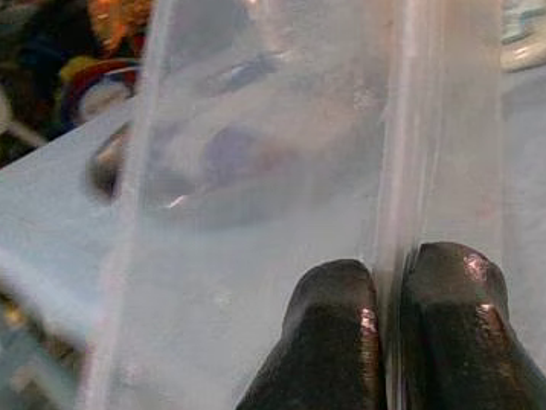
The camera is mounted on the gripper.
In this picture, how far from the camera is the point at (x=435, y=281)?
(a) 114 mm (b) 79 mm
(b) 79 mm
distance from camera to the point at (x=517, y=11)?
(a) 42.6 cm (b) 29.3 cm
(b) 29.3 cm
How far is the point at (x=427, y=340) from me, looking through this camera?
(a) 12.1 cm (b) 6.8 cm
(b) 6.8 cm
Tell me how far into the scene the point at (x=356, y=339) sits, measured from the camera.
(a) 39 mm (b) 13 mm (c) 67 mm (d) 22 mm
(c) 67 mm
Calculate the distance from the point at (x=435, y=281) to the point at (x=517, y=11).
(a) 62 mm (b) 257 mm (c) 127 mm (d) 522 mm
(b) 257 mm
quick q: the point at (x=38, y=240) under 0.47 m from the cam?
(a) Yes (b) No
(a) Yes
